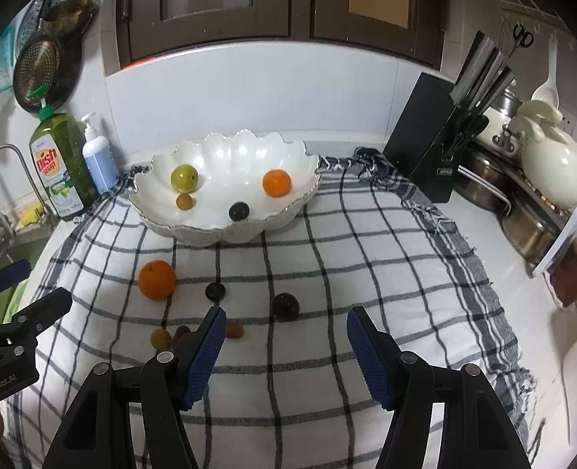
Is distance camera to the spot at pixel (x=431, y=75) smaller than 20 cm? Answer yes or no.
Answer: No
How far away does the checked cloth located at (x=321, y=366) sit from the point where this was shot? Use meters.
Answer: 0.195
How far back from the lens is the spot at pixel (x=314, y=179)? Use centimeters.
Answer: 31.3
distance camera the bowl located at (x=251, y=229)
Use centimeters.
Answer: 25.2
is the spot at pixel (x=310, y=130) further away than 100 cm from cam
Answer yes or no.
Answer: No
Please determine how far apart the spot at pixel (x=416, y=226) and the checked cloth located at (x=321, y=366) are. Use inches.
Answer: 10.6
